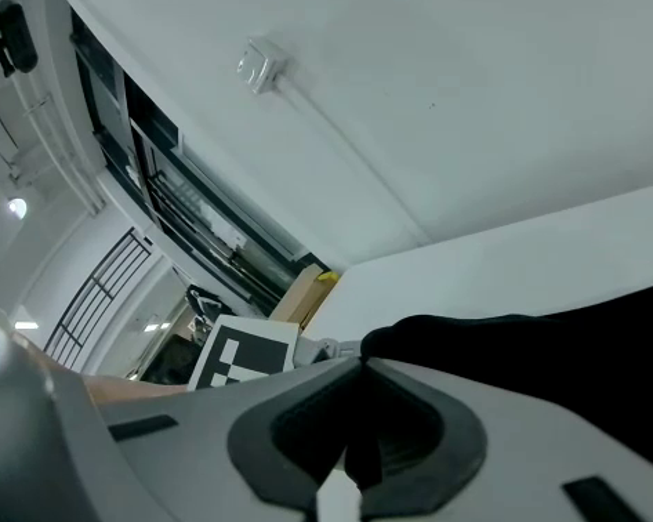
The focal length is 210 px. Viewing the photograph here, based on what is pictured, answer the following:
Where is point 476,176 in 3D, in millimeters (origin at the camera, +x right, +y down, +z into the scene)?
(250, -146, 280)

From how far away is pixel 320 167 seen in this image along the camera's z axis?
0.456m

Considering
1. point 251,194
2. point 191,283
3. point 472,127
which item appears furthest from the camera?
point 191,283

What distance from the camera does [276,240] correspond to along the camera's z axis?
165.1 centimetres

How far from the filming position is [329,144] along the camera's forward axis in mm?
401

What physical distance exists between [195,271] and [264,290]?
197.8cm

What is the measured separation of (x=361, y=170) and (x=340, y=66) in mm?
200

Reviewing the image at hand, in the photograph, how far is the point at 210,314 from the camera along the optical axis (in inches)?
133.84

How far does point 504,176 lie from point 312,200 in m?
0.439

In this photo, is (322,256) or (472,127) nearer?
(472,127)

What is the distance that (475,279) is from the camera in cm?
24.5

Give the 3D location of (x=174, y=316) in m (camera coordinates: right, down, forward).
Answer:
(-3.234, 1.166, 4.001)

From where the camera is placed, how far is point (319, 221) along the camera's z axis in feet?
1.946

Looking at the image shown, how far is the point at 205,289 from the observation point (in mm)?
3610

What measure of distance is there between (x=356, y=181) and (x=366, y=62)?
23.2 centimetres

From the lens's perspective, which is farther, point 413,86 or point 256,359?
point 413,86

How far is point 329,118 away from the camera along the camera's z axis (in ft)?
1.171

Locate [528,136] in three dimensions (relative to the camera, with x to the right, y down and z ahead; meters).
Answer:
(0.283, -0.185, 0.188)

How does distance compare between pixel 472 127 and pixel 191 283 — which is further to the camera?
pixel 191 283

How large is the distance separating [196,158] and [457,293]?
181.5cm

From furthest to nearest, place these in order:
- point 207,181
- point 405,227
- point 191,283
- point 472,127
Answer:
1. point 191,283
2. point 207,181
3. point 405,227
4. point 472,127

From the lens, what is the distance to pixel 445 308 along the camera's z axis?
0.259 m

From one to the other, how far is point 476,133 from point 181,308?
17.058 feet
